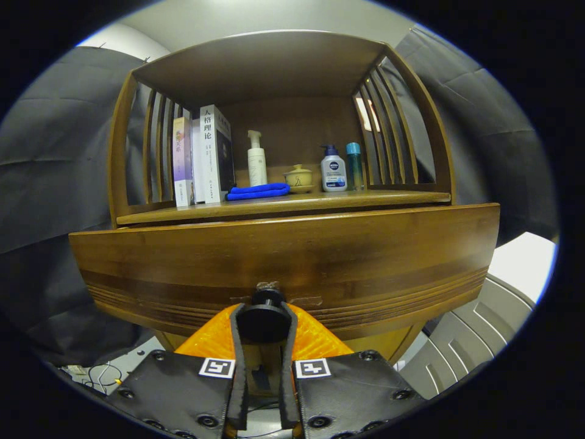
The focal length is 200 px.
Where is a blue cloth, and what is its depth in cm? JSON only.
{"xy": [275, 189], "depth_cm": 42.1}
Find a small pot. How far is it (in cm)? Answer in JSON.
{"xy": [300, 175], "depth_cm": 47.0}
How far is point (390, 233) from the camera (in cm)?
14.3
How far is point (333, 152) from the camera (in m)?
0.46
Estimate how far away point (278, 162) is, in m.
0.56
